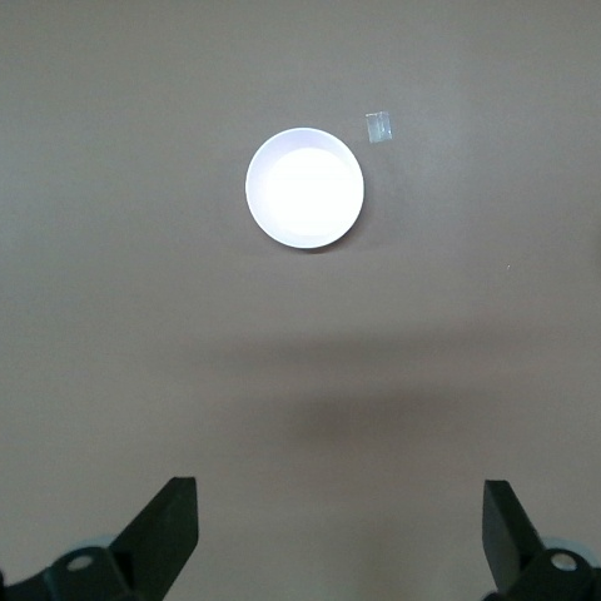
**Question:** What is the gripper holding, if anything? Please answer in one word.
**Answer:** Nothing

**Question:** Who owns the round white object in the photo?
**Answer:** The photo cannot show that.

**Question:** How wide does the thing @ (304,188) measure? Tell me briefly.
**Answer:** Around 5in across.

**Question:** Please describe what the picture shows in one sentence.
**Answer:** A round white dish and a small translucent strip lie on a plain greyish-brown surface, with two black gripper fingers visible at the bottom edge.

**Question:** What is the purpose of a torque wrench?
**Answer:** A torque wrench is used to tighten a fastener to a specified torque.

